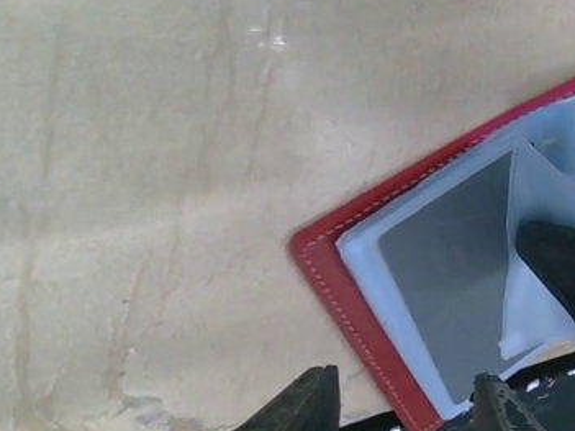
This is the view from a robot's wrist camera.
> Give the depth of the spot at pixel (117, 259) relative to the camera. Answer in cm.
approximately 18.5 cm
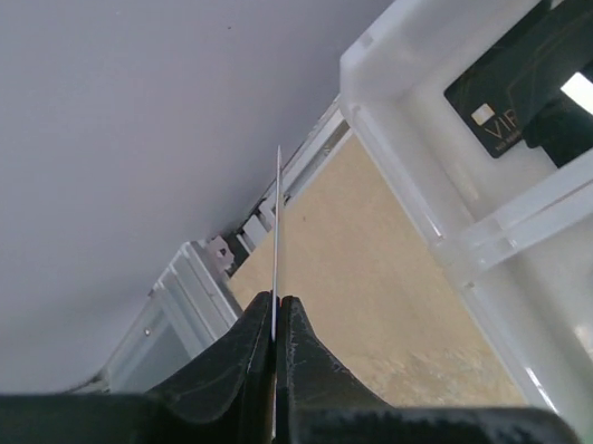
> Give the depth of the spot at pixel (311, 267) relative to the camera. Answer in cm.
approximately 38.9 cm
